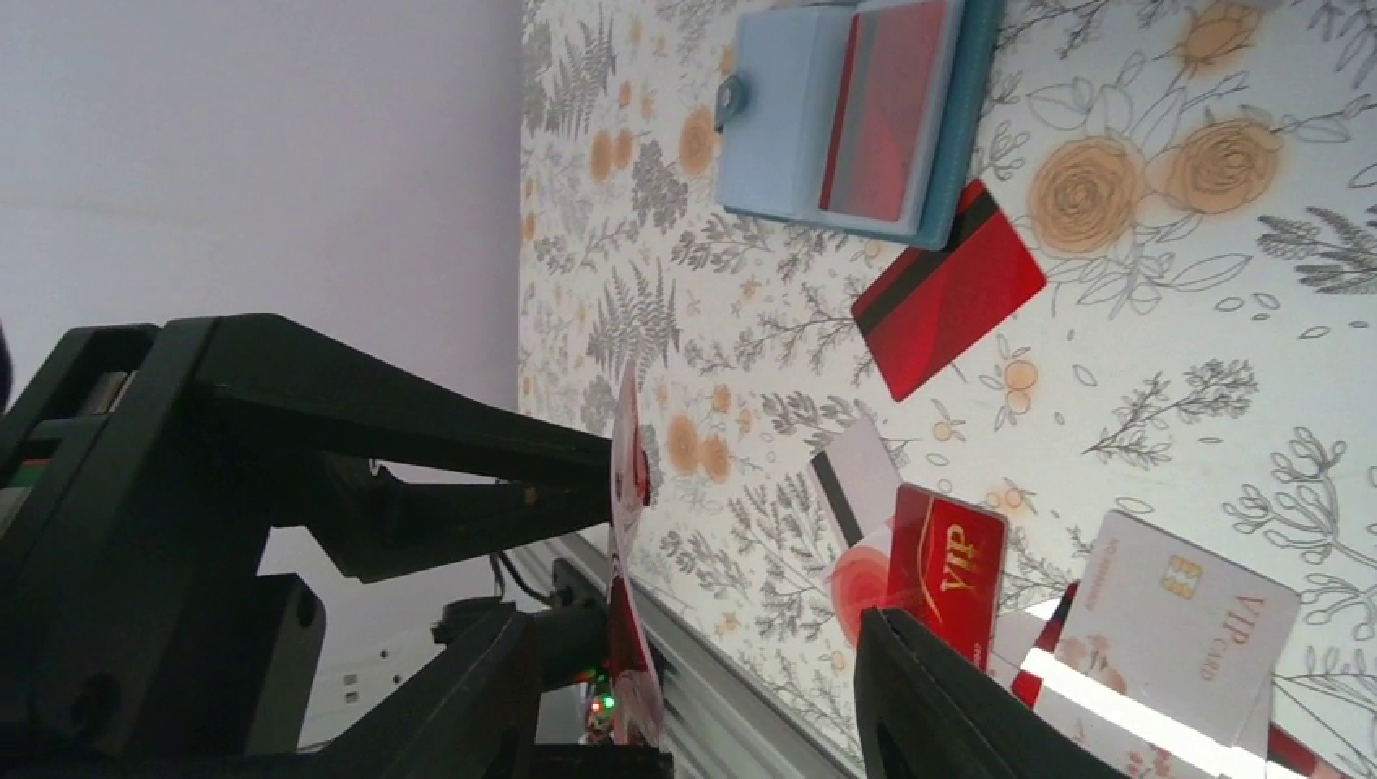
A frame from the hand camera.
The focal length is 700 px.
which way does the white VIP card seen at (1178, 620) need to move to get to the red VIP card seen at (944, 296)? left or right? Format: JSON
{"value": "left"}
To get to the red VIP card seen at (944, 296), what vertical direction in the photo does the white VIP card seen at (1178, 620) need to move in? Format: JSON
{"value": "up"}
